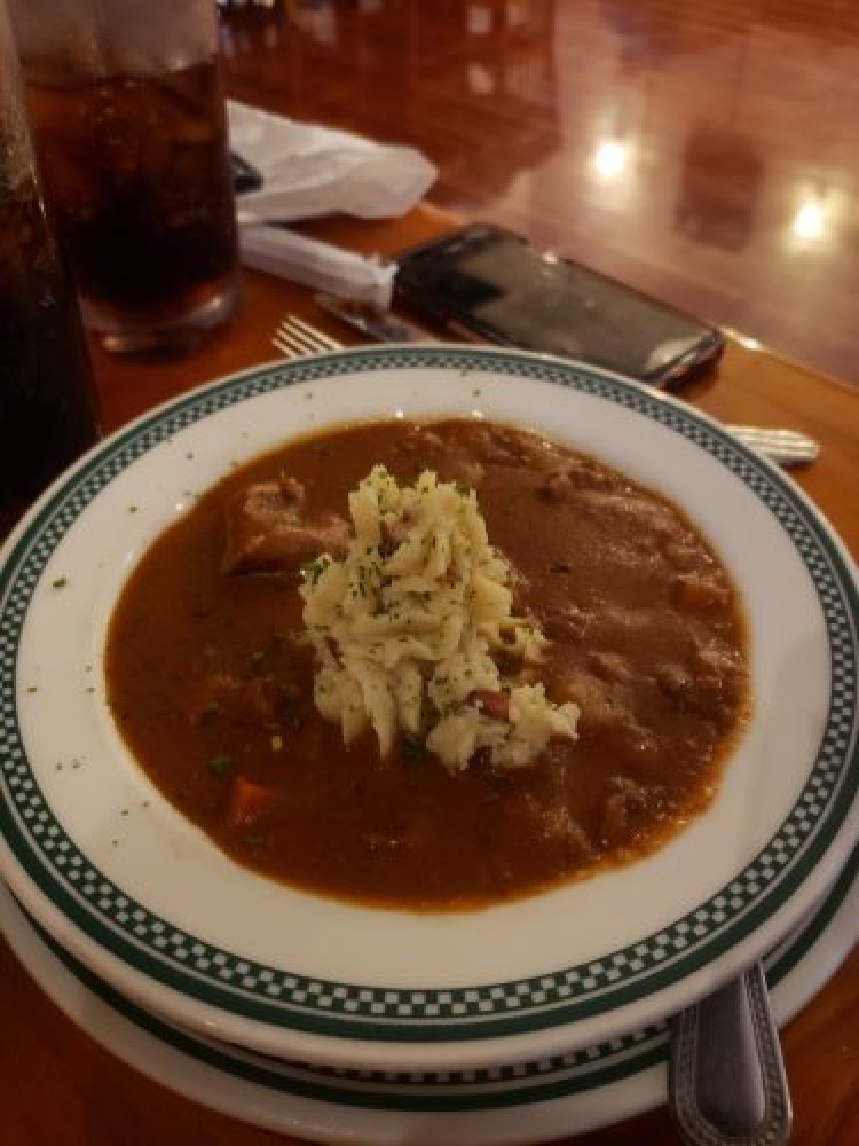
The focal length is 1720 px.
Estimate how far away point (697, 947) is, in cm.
40.3
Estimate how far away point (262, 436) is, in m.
0.553
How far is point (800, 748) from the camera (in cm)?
44.4
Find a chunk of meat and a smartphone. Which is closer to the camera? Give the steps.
Chunk of meat: at (278, 530), depth ≈ 50.9 cm
Smartphone: at (550, 305), depth ≈ 62.6 cm
Compare the depths: 50.9 < 62.6
Answer: chunk of meat
